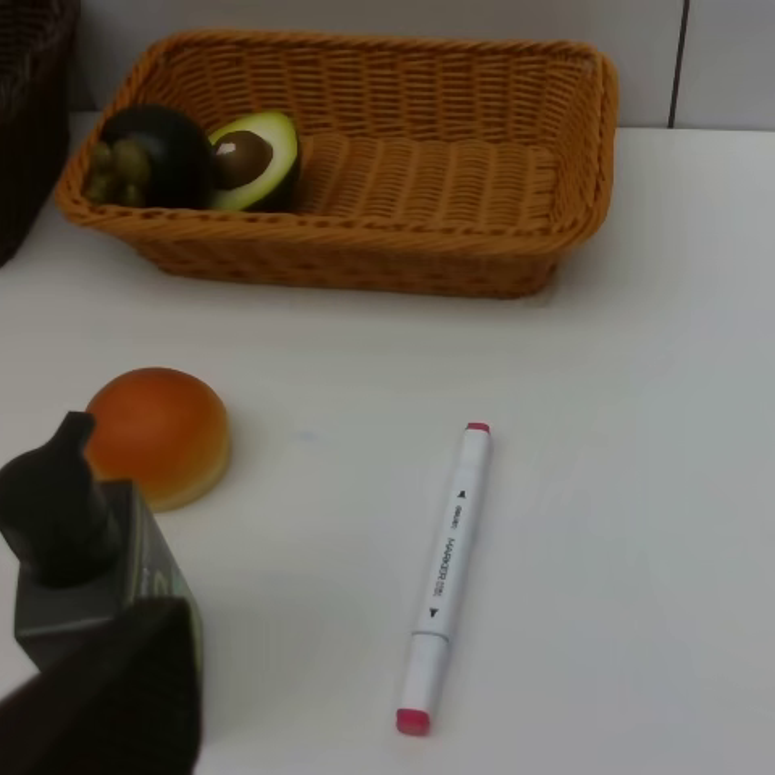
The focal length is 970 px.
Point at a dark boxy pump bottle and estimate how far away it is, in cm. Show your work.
Pixel: (86, 541)
Edge pixels: (17, 596), (157, 527)
Size in the image = √((157 - 17)² + (596 - 527)²) = 156 px
Actual size ≈ 5.3 cm
Depth = focal length × actual size / size in the image = 970 × 5.3 / 156 = 33.0 cm
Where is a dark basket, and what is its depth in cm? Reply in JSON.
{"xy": [26, 36], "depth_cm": 62.6}
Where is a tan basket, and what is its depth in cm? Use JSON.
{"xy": [456, 173], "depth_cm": 63.5}
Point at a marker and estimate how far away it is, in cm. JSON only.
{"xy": [446, 577], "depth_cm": 42.1}
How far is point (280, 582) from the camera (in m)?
0.436
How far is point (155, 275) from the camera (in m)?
0.576
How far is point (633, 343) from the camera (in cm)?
53.0
